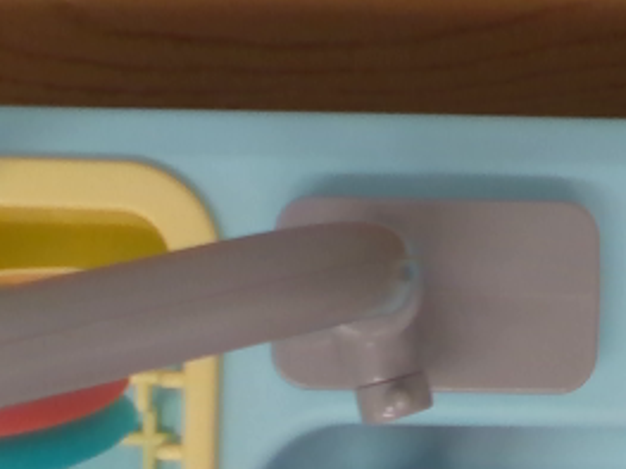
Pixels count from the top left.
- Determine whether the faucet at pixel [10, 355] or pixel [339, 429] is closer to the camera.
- The nearer one is the faucet at pixel [10, 355].
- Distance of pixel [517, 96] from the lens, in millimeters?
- Its depth is about 491 millimeters.
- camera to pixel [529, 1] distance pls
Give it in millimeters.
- Looks like 494 millimeters.
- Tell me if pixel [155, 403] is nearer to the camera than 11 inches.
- No.
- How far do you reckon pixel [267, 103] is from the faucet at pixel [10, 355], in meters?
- ~0.286 meters
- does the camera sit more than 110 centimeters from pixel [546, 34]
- No.
